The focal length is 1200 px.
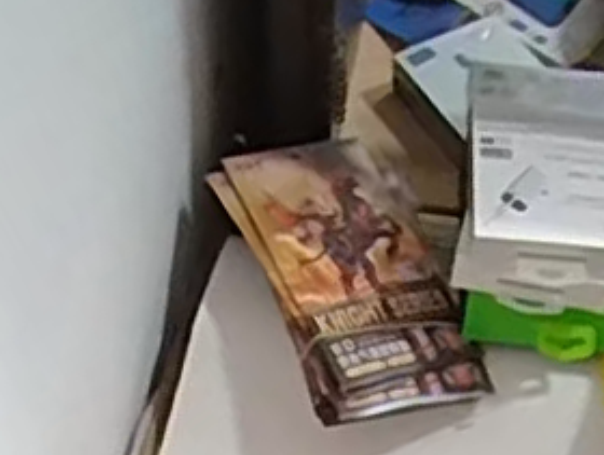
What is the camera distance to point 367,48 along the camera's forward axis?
44.00 inches

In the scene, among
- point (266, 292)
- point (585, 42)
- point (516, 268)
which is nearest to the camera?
point (516, 268)

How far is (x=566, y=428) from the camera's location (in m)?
0.799

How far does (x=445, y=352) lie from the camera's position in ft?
2.651

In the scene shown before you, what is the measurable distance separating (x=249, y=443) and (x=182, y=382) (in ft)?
0.210

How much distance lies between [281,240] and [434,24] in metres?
0.362

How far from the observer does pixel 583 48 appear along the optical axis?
1.057 metres

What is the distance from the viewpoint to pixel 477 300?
796 millimetres

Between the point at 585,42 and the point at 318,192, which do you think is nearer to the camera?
the point at 318,192

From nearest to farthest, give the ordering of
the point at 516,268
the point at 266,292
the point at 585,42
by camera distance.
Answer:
the point at 516,268, the point at 266,292, the point at 585,42

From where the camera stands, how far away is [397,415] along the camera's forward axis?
2.641 feet

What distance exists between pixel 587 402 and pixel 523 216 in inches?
5.54

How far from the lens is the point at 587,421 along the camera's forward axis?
0.796 metres

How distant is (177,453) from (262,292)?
12.7cm

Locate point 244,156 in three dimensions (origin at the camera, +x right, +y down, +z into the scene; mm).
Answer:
(-41, -51, 874)

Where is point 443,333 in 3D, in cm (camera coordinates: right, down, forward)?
(9.7, 7.2, 81.6)

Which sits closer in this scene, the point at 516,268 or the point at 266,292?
the point at 516,268

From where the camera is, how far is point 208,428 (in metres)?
0.837

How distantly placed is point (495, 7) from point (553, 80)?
0.217 metres

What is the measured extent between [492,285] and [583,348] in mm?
82

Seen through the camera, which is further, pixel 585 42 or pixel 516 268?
pixel 585 42

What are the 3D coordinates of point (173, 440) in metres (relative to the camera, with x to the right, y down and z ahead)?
(-0.089, 0.149, 0.835)

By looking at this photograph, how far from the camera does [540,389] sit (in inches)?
31.93
